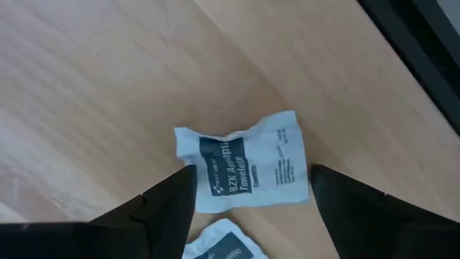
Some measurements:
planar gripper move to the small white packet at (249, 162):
Left 3 mm, then up 9 mm.
